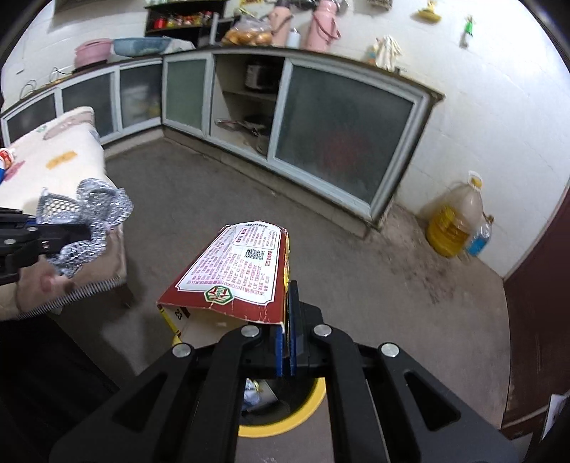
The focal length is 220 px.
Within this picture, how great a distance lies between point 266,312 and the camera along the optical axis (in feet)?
0.283

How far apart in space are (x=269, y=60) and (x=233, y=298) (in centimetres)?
143.7

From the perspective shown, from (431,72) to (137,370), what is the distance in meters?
1.810

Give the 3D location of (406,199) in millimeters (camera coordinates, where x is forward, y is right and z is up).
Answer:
(1279, 798, 211)

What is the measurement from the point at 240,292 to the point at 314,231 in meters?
0.901

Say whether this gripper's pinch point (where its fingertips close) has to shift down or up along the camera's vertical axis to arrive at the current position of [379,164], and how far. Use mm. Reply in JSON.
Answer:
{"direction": "up", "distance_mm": 304}

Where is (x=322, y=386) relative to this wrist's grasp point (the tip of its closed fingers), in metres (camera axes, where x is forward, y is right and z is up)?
(0.166, 0.060, -0.221)

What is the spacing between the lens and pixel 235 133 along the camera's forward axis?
1336 millimetres

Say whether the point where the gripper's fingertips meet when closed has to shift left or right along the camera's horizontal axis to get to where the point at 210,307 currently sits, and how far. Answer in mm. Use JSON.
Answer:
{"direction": "left", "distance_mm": 31}

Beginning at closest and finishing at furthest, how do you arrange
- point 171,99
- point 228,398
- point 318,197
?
point 228,398
point 318,197
point 171,99

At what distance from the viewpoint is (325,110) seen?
797 millimetres

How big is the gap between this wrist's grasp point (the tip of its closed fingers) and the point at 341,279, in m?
0.728

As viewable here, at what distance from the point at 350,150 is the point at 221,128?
0.916 meters

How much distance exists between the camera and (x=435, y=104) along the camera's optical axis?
52.5 cm

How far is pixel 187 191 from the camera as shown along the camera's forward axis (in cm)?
102.9

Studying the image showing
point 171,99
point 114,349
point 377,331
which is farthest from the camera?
point 171,99

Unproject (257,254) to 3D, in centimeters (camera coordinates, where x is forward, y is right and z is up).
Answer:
(12.9, -1.6, -1.3)

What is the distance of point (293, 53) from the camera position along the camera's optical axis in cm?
69.3

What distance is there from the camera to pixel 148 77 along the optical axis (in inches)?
43.30

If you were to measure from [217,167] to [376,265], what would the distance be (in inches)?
41.26

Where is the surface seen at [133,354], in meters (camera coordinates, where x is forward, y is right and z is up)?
(0.448, -0.442, -0.357)

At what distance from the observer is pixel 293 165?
103.5cm

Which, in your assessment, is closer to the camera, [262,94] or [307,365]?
[307,365]

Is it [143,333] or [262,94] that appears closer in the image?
[143,333]

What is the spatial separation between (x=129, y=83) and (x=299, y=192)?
1497 mm

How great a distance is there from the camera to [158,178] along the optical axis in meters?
1.076

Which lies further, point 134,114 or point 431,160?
point 134,114
